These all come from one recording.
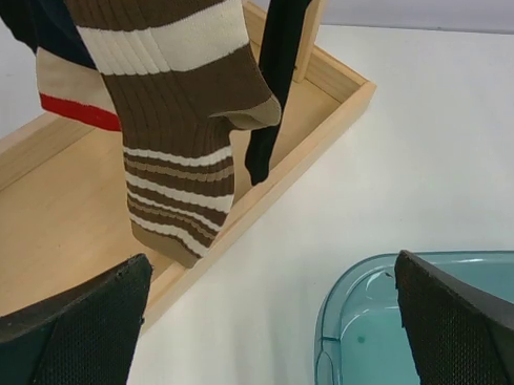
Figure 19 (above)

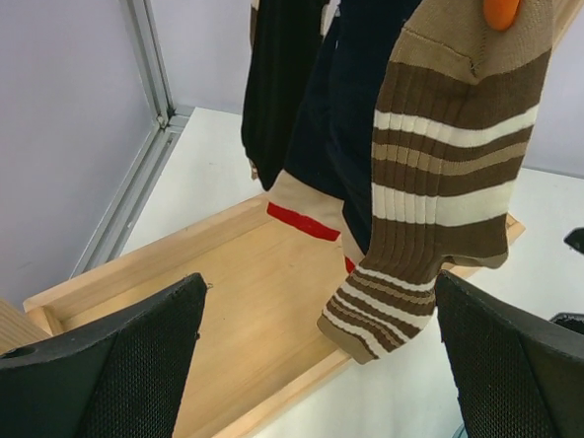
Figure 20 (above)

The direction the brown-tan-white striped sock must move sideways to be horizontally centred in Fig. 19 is right.
